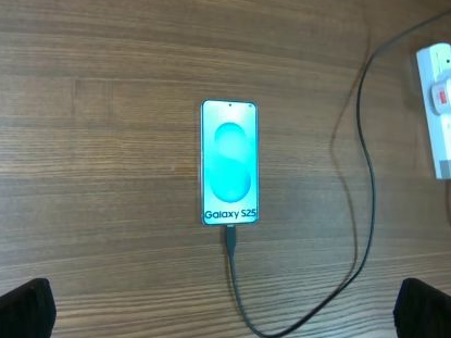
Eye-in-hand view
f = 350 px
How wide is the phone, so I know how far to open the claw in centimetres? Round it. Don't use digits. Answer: seven centimetres
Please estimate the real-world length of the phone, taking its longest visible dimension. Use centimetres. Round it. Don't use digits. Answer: fifteen centimetres
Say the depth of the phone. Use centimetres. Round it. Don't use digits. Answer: forty-two centimetres
